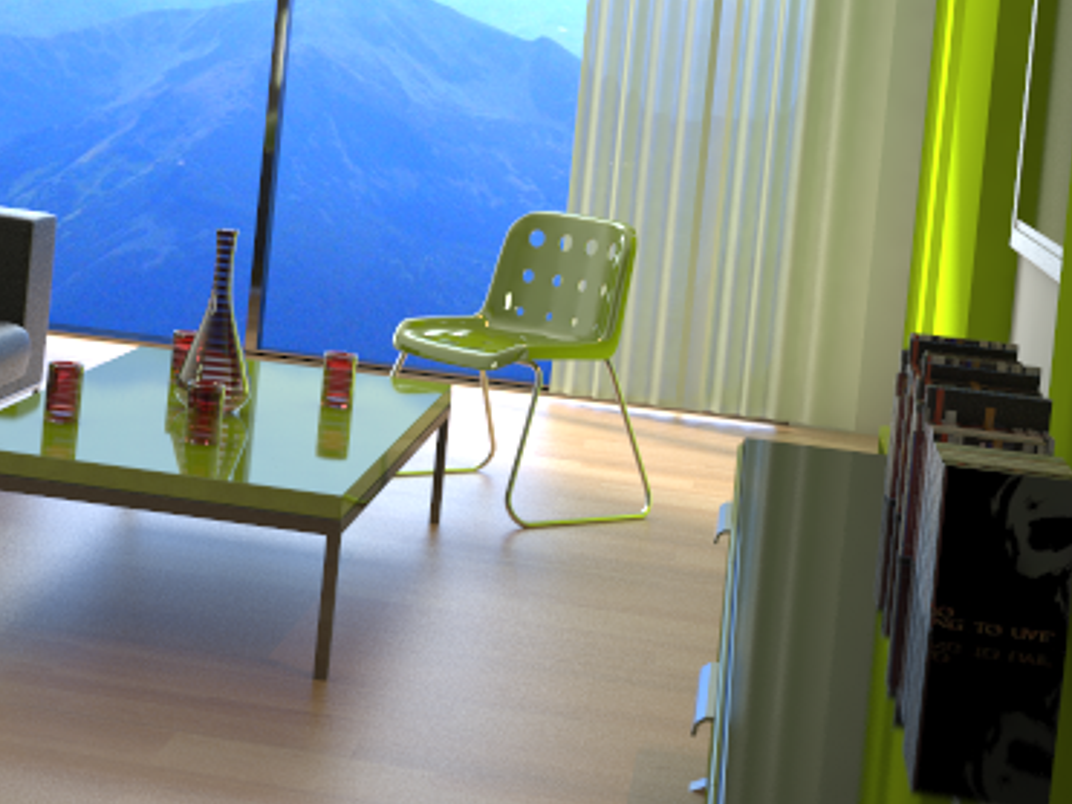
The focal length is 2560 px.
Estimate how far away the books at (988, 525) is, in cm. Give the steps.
Edge pixels: (941, 438), (941, 608)
Real span ~ 20.7 cm
Span in pixels = 608 - 438 = 170 px
Depth = focal length * real span / span in pixels = 2560 * 20.7 / 170 = 311.7 cm
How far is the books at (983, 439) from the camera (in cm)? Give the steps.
Edge pixels: (895, 547), (1051, 443)
Real span ~ 24.6 cm
Span in pixels = sqrt((1051 - 895)**2 + (547 - 443)**2) = 187 px
Depth = focal length * real span / span in pixels = 2560 * 24.6 / 187 = 336.8 cm
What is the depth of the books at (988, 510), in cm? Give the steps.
Edge pixels: (942, 435), (942, 605)
Real span ~ 20.8 cm
Span in pixels = 605 - 435 = 170 px
Depth = focal length * real span / span in pixels = 2560 * 20.8 / 170 = 313.2 cm
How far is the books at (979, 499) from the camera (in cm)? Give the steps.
Edge pixels: (985, 431), (985, 594)
Real span ~ 21.0 cm
Span in pixels = 594 - 431 = 163 px
Depth = focal length * real span / span in pixels = 2560 * 21.0 / 163 = 329.8 cm
